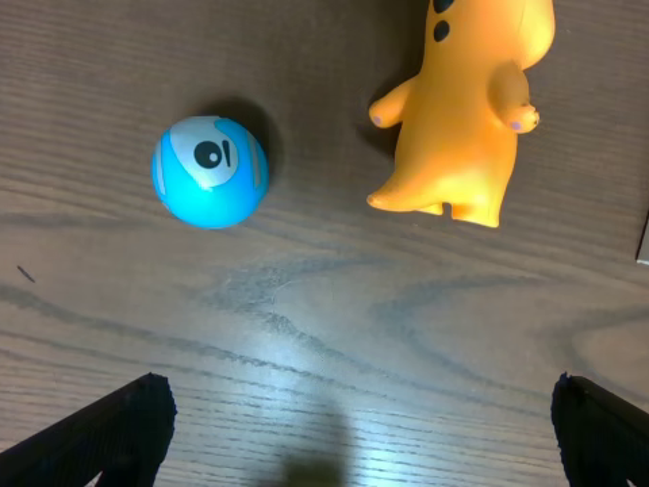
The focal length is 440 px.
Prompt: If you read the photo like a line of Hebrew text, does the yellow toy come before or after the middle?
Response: before

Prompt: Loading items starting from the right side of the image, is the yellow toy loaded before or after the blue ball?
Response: before

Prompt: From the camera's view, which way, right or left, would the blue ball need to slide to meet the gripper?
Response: right

